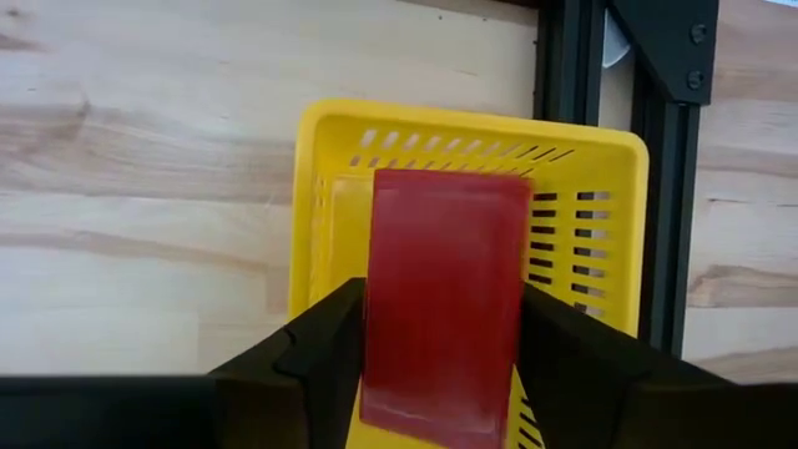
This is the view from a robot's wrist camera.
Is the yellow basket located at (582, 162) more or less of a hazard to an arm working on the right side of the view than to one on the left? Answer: more
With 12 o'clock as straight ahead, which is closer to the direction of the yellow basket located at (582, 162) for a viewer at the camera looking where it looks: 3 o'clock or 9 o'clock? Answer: 3 o'clock
